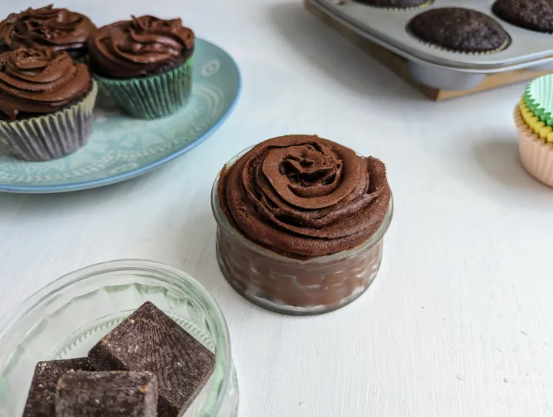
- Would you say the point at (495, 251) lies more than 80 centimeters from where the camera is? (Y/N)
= N
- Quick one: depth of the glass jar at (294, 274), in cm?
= 33.8
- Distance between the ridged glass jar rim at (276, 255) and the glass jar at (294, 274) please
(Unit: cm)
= 1.4
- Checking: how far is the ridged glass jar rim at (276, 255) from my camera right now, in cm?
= 33.3
